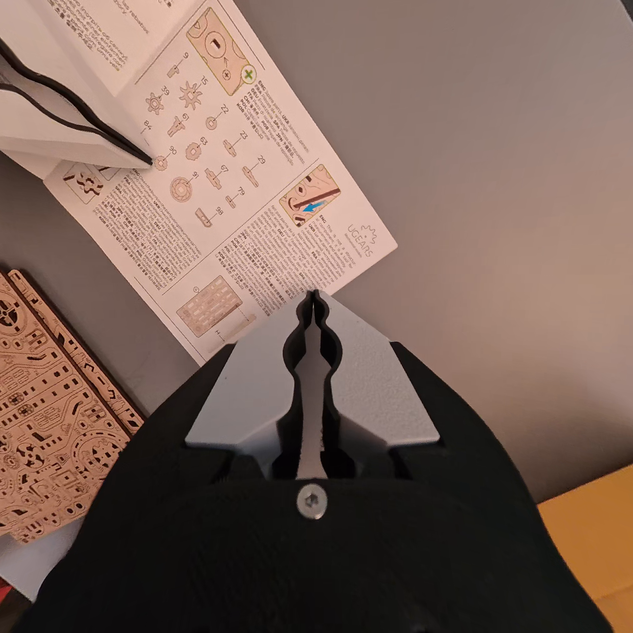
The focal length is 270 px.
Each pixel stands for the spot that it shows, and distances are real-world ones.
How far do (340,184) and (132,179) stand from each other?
0.385ft

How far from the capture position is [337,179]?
5.52 inches

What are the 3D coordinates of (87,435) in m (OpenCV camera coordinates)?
(-0.162, 0.084, 0.188)

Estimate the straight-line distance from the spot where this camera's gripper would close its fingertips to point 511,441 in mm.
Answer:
154

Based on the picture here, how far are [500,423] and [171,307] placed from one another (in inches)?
8.53

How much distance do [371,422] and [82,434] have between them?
0.22 meters

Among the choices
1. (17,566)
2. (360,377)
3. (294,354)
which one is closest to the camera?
(360,377)

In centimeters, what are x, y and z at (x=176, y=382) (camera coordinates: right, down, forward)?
(-9.5, 4.5, 17.9)

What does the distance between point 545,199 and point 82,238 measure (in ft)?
0.85

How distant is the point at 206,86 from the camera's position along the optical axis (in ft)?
0.44

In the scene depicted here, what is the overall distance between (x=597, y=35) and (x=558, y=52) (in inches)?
0.62

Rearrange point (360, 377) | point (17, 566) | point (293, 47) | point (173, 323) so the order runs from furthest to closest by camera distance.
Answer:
point (17, 566), point (173, 323), point (293, 47), point (360, 377)

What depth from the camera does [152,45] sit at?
0.435 ft

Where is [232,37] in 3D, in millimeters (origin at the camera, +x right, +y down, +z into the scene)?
(-41, -136, 129)

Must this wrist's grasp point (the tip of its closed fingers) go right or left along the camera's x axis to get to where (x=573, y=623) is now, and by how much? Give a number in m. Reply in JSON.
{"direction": "right", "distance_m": 0.040}

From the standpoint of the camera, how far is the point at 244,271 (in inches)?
6.16

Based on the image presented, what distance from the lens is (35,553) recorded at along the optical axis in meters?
0.23

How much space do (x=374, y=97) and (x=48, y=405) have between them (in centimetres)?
27.9

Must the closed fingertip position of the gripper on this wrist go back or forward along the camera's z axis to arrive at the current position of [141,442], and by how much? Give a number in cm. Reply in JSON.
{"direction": "back", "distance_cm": 8.9}

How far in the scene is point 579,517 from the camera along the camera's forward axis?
0.15 meters

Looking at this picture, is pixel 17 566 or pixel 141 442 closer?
pixel 141 442

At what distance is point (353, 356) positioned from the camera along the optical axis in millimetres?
90

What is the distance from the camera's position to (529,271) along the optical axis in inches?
5.60

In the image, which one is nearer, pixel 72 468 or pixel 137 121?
pixel 137 121

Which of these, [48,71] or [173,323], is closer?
[48,71]

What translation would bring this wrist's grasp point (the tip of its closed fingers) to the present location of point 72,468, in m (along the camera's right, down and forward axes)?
(-0.180, 0.127, 0.044)

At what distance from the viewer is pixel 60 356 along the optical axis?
0.17 m
